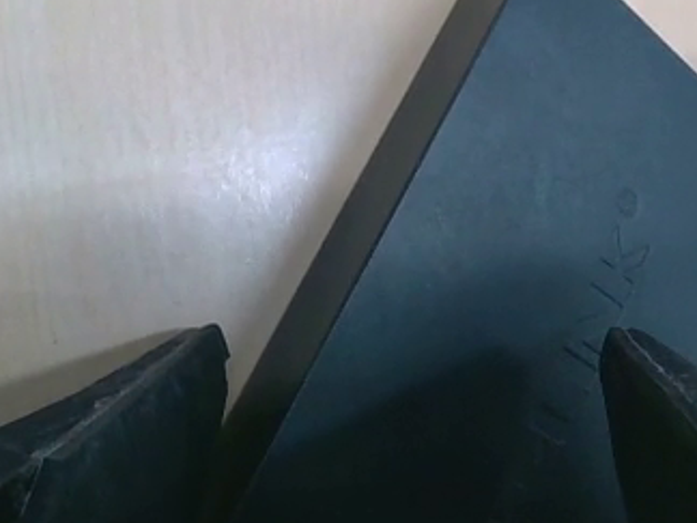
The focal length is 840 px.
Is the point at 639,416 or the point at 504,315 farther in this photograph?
the point at 504,315

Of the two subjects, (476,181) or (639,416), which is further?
(476,181)

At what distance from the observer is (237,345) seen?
6.29 inches

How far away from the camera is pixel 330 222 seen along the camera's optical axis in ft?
0.55

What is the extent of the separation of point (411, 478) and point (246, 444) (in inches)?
1.15

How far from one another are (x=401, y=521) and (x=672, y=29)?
141 mm

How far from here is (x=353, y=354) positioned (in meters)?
0.14

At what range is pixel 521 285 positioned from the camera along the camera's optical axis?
160mm

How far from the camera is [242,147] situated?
0.16 meters

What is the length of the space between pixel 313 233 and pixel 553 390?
0.06 m

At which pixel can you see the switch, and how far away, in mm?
(571, 306), 165 mm

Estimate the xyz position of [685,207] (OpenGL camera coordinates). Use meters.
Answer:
(0.073, 0.012, -0.177)

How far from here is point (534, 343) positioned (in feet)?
0.53

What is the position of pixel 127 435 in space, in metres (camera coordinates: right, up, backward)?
(-0.028, -0.023, -0.113)

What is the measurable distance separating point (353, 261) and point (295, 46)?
0.150ft

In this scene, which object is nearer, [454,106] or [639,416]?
[639,416]

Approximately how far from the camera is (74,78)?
0.15 meters

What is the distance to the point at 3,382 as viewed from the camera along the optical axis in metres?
0.14
